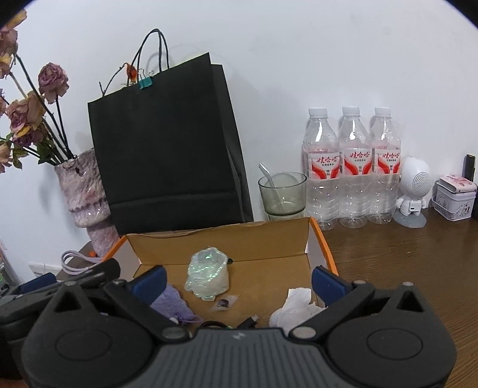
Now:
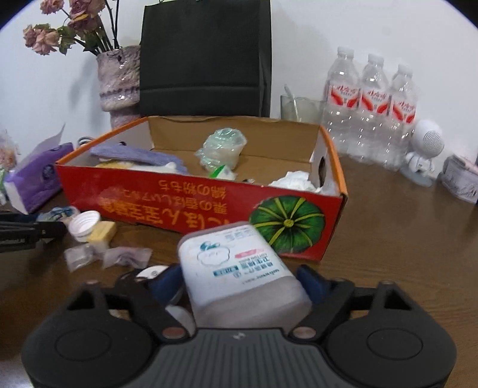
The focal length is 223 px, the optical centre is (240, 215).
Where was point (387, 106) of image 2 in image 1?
[371, 163]
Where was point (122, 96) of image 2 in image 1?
[93, 212]
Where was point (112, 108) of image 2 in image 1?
[86, 225]
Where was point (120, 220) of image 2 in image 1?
hidden
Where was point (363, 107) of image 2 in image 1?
[348, 172]
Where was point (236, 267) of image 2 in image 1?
out of view
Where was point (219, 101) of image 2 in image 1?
[196, 211]
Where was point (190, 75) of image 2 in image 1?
[157, 185]
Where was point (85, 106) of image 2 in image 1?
[58, 208]
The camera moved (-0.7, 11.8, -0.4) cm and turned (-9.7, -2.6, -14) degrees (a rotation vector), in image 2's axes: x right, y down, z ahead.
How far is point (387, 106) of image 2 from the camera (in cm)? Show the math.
Match in image 1: (371, 163)
Lens distortion: too large to triangulate
Depth ≈ 31.1 cm
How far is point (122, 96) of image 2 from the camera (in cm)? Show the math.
Match in image 1: (93, 212)
Lens distortion: too large to triangulate
Depth ≈ 38.6 cm
